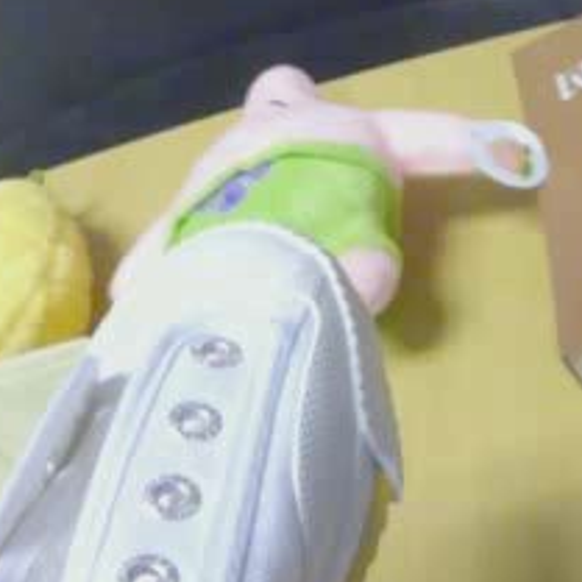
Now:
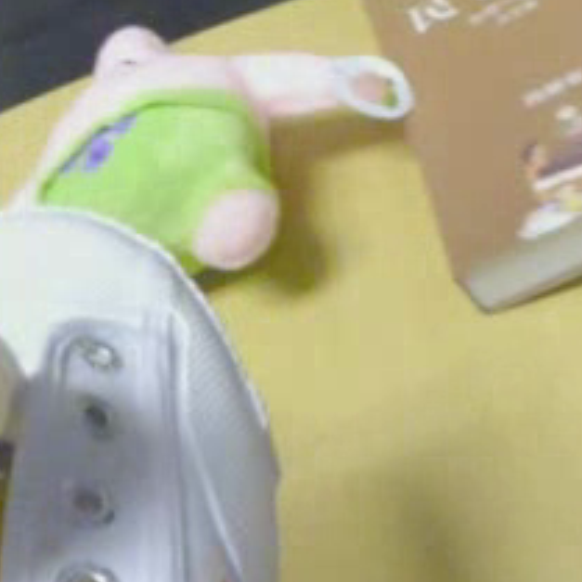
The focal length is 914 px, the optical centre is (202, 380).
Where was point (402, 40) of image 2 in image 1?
[545, 107]
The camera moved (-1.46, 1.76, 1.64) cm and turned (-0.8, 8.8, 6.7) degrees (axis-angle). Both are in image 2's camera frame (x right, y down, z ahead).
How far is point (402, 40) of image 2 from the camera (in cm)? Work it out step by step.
Match in image 1: (545, 107)
Lens distortion: too large to triangulate
Depth: about 49.5 cm
